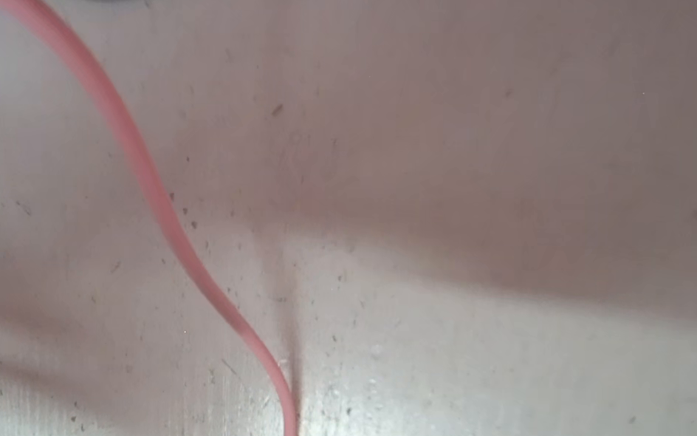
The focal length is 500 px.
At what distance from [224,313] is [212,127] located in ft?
0.187

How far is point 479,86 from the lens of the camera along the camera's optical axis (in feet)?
0.472

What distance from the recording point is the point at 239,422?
0.165 m

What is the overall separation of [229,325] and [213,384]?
2.2cm

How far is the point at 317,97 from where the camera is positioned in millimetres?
149

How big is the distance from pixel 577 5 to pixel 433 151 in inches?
1.66

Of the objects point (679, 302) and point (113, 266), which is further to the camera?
point (113, 266)

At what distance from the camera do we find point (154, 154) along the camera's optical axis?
0.516 ft

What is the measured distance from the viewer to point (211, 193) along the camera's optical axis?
0.514 ft

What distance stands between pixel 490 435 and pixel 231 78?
12.5 centimetres

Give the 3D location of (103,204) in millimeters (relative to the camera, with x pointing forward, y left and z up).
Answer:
(162, 86, 5)

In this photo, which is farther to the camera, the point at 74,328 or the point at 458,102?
the point at 74,328

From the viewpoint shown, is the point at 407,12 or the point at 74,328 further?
the point at 74,328

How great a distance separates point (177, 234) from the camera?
160 millimetres

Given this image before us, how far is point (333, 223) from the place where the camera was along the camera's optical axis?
0.153 meters

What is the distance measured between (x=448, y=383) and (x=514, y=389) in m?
0.017

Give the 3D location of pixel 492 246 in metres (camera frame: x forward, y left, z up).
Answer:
(0.148, -0.036, -0.008)

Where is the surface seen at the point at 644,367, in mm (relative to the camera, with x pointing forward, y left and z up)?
(147, -73, -37)

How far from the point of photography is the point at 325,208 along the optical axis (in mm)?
153

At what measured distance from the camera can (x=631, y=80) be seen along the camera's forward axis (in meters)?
0.140

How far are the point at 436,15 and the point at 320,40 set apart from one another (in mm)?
30
